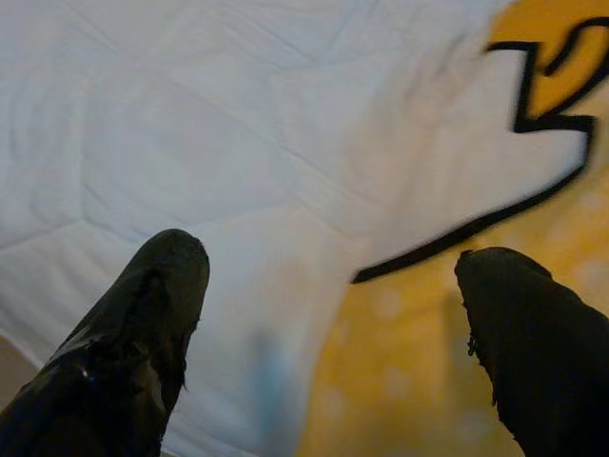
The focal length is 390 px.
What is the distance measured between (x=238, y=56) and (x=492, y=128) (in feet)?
0.528

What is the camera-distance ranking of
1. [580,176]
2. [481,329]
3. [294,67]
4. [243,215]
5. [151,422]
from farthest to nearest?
[294,67] > [243,215] > [580,176] > [481,329] > [151,422]

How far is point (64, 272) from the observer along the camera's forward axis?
20.0 centimetres

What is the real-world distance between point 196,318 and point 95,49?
237mm

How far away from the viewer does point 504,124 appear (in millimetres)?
169

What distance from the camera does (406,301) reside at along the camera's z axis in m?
0.163

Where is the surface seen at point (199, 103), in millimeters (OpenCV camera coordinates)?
(-63, -74, 229)

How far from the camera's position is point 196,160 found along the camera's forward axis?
211mm

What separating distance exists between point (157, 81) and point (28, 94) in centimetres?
7.8

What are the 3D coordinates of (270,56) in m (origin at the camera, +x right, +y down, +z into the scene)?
(-0.022, -0.110, 0.247)

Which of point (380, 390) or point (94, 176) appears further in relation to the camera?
point (94, 176)

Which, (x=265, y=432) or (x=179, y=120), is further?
(x=179, y=120)

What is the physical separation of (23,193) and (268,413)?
17.4cm

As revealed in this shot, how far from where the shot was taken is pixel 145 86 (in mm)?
236

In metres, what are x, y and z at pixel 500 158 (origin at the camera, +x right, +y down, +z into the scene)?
(0.084, -0.030, 0.165)

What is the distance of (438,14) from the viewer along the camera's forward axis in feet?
0.867

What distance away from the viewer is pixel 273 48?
25.1 centimetres

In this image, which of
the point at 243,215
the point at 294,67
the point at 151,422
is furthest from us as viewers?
the point at 294,67

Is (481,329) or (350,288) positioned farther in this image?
(350,288)

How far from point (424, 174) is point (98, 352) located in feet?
0.520

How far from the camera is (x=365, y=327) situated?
0.554 feet

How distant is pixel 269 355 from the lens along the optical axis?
0.177 m

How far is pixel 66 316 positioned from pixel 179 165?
0.098 meters
